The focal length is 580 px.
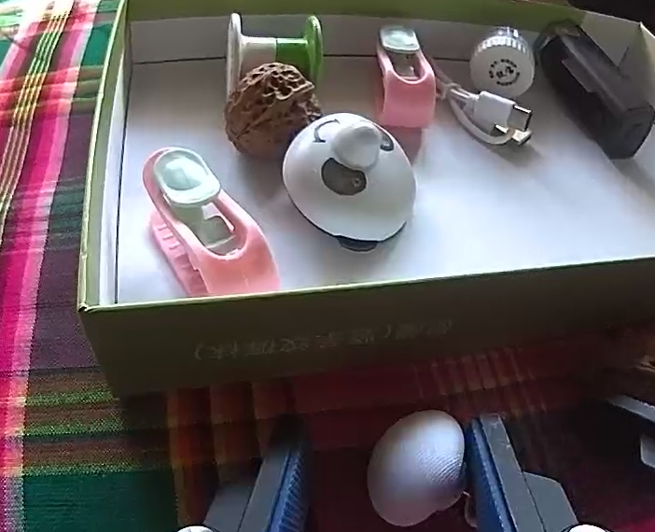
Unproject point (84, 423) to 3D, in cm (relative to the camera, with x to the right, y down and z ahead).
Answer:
(-5.8, 3.6, 12.4)

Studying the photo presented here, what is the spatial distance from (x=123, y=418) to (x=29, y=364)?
3.0 centimetres

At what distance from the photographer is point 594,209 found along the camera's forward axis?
0.194 metres

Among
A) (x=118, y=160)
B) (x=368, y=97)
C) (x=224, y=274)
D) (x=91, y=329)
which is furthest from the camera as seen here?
(x=368, y=97)

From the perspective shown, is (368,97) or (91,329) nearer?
(91,329)

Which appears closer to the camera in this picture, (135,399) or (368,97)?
(135,399)

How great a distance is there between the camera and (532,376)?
0.481ft

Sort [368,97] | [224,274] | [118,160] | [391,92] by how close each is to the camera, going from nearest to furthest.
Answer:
[224,274] → [118,160] → [391,92] → [368,97]

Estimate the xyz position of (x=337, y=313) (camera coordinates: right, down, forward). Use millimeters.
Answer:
(2, 10, 116)

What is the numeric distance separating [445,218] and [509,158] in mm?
47

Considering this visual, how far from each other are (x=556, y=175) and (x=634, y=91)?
2.19 inches

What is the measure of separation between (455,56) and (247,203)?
0.425ft

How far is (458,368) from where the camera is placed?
0.146m

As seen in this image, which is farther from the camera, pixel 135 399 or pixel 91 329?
pixel 135 399

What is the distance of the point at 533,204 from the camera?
18.9cm

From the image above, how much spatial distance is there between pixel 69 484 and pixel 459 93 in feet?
0.605

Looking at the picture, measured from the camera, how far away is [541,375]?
0.147 metres

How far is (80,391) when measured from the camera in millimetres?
129

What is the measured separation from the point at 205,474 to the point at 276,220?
0.077 meters

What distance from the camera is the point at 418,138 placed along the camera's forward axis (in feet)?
0.663

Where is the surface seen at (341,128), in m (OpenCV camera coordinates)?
(0.004, -0.039, 0.159)

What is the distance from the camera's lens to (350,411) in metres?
0.135

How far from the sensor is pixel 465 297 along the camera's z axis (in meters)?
0.122
